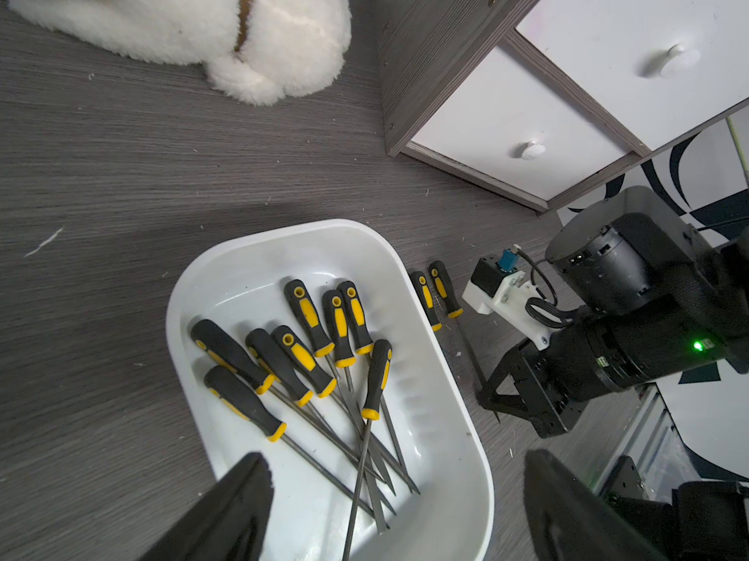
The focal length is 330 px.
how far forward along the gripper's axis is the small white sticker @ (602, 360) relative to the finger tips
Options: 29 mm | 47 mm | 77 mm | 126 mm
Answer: 126 mm
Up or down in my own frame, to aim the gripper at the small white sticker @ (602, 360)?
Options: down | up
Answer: down
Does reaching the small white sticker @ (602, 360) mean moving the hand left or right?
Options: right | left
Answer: right
